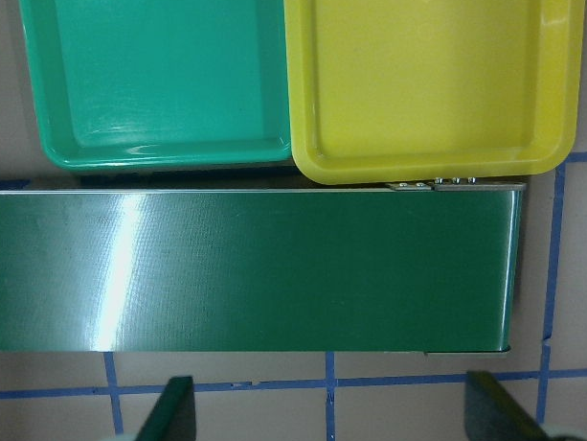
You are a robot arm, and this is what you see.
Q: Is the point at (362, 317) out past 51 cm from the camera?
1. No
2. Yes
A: 1
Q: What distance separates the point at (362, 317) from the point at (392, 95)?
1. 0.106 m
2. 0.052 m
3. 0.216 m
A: 3
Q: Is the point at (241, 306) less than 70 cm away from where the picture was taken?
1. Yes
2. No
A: 1
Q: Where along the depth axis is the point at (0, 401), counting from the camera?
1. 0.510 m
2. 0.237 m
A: 1
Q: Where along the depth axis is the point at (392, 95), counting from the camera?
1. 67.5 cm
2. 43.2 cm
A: 2
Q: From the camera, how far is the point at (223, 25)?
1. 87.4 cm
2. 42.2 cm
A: 2
